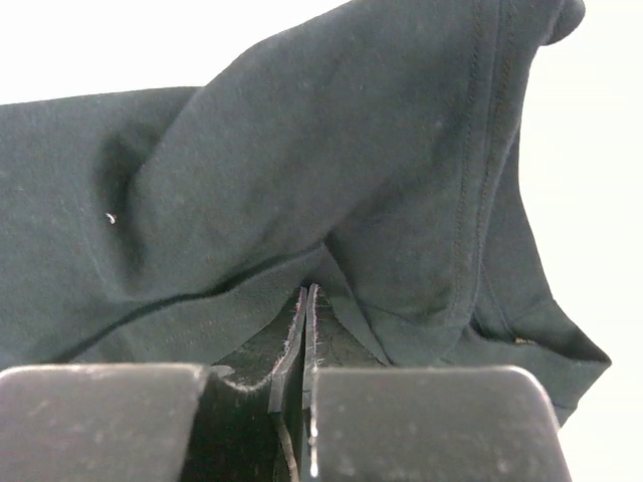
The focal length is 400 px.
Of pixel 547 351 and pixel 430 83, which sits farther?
pixel 547 351

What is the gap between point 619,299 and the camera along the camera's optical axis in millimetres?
171

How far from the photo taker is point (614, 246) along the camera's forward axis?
0.528 feet

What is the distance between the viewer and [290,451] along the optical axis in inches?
2.74

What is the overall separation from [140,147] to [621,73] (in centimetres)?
16.7

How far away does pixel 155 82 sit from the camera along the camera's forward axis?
137mm

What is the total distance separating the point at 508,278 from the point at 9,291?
196mm

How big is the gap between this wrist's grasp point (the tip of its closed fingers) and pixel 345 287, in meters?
0.014

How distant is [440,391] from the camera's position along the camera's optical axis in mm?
32

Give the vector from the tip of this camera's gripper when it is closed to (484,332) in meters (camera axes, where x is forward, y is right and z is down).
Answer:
(0.012, 0.071, 0.017)

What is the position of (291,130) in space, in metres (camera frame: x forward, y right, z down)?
(0.126, -0.010, -0.036)

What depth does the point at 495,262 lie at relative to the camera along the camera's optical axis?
0.488 ft

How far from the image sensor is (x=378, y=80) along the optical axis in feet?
0.401

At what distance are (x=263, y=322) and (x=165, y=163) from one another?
0.228ft

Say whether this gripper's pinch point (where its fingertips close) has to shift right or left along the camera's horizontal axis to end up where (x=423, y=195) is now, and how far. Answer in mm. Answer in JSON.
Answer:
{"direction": "right", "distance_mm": 40}

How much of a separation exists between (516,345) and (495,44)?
0.112 m

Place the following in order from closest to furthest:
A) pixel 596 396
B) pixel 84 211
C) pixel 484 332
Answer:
pixel 84 211, pixel 484 332, pixel 596 396

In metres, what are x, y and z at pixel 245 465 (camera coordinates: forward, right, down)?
(0.050, -0.010, 0.028)

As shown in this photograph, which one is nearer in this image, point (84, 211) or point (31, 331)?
point (84, 211)

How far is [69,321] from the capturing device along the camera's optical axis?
0.525 feet

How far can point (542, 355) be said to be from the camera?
6.20 inches

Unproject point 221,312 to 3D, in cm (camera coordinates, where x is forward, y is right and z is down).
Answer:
(15.5, -4.0, 2.7)

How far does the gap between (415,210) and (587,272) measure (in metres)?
0.087

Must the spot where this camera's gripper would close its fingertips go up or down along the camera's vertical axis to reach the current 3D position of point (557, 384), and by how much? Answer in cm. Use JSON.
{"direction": "down", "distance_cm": 3.9}

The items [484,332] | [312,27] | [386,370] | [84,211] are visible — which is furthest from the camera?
[484,332]

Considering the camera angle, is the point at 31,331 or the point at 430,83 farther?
the point at 31,331

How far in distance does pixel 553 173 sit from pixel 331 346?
11.6 centimetres
